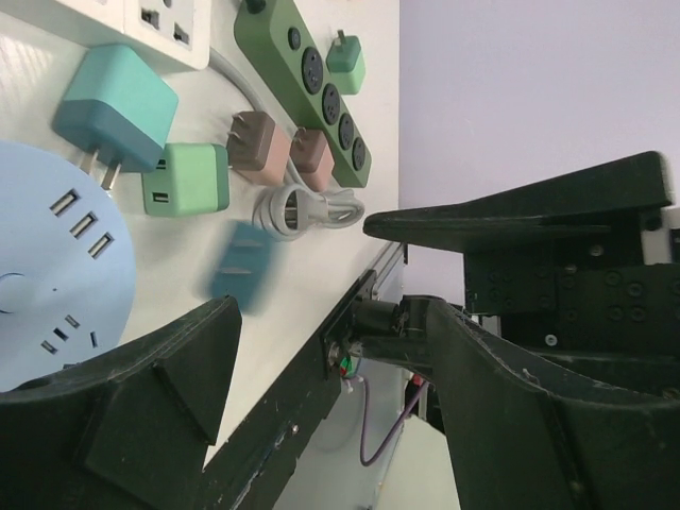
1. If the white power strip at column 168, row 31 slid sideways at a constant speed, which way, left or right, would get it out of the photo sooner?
left
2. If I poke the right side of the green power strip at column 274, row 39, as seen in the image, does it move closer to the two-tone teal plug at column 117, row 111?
yes
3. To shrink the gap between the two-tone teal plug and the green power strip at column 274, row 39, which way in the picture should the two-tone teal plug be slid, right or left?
right
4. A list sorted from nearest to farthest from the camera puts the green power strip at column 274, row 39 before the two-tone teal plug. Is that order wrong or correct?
wrong
